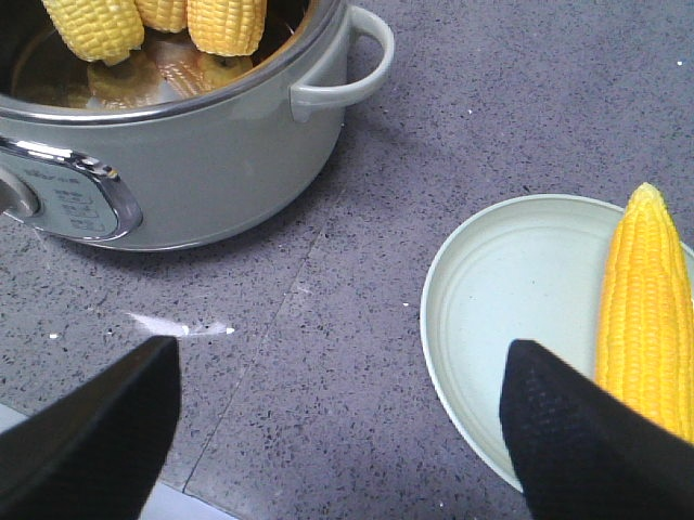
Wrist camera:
Measured from the camera, pixel 604,69 is 0.480 m away.
Judging by eye, pixel 399,99 is 0.445 m from the camera.
Looking through the camera, pixel 423,360 is about 0.333 m away.
From the viewpoint of this photo, pixel 402,133 is 0.426 m away.
Looking through the camera, pixel 194,204 is about 0.292 m away.
Of pixel 388,95 and pixel 647,450, the camera is closer to pixel 647,450.
